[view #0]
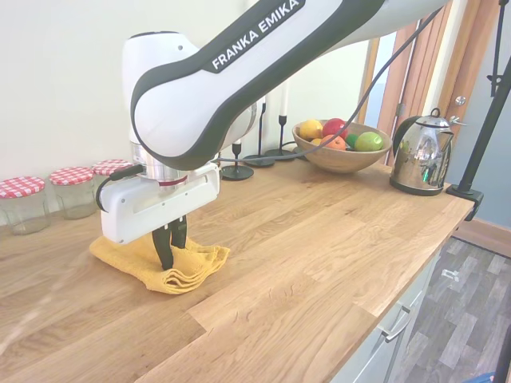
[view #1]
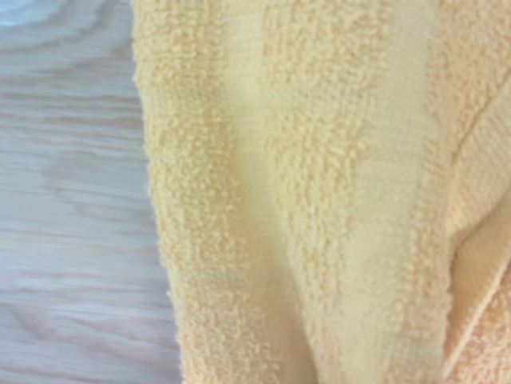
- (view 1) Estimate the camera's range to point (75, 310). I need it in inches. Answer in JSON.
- {"result_in": 5.4}
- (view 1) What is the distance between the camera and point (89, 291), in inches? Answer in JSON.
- {"result_in": 5.4}
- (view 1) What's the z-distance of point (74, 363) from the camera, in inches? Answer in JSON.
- {"result_in": 5.5}
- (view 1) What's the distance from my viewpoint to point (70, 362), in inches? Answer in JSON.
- {"result_in": 5.5}
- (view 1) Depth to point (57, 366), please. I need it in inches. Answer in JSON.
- {"result_in": 5.5}
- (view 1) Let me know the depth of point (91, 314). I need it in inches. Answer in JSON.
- {"result_in": 5.4}
